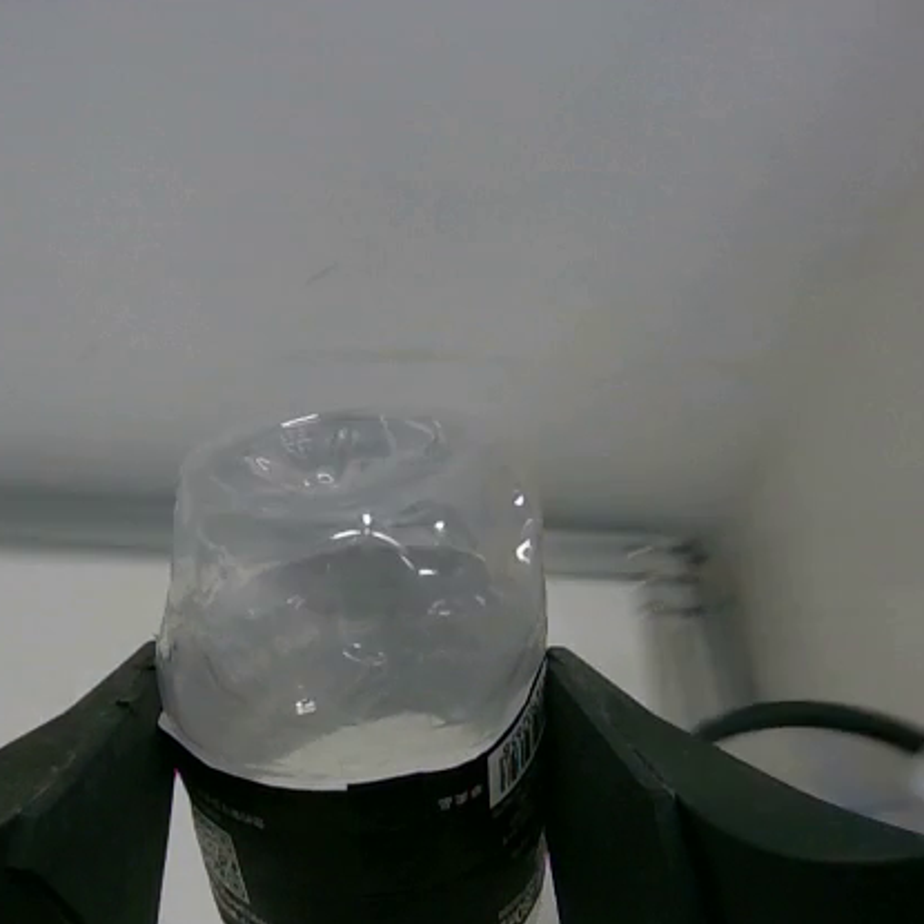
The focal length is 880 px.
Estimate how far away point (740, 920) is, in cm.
6.8
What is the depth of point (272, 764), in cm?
11.8
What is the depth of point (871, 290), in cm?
54.3
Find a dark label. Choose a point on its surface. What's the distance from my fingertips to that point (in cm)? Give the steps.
Where the fingertips would meet: pixel (360, 666), depth ~ 14.9 cm
Dark label: pixel (368, 889), depth ~ 12.5 cm
Forward = object depth - fingertip depth = 12.5 - 14.9 = -2.4 cm
Right of the fingertips ~ 0.2 cm
Down from the fingertips ~ 2.9 cm
Straight-line distance = sqrt(forward**2 + right**2 + down**2) = sqrt((-2.4)**2 + 0.2**2 + 2.9**2) = 3.8 cm
